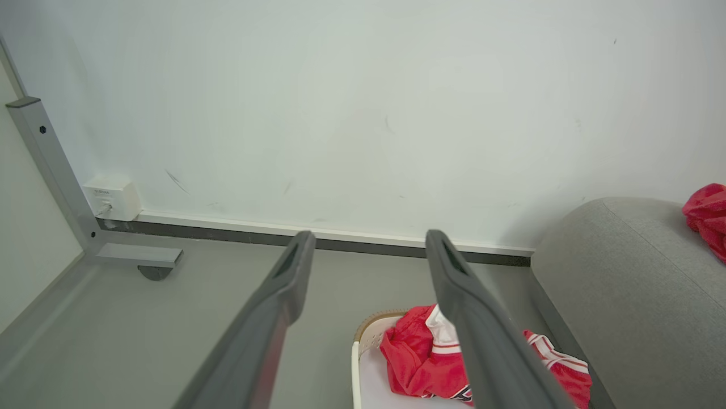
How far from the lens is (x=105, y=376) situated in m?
0.456

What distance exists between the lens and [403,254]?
816 millimetres

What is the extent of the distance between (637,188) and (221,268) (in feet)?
3.653

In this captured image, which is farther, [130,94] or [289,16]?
[130,94]

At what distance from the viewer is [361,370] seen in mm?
463

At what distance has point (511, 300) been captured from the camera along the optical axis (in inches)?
29.27

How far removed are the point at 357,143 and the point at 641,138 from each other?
682 millimetres

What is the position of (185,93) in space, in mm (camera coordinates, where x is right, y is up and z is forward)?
(-355, 248, 541)

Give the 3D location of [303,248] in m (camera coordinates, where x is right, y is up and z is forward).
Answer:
(-0.021, -0.011, 0.098)

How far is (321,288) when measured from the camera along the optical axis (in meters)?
0.684

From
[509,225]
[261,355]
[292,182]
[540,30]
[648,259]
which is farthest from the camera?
[509,225]

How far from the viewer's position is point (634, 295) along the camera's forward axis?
445 millimetres

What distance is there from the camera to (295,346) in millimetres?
558

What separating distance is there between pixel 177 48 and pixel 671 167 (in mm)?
1172

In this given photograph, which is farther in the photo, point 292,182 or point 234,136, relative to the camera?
point 292,182

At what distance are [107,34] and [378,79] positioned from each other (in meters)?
0.506

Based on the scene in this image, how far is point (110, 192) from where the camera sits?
608mm

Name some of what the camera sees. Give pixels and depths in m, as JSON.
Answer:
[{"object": "basket", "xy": [365, 340], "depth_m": 0.461}]
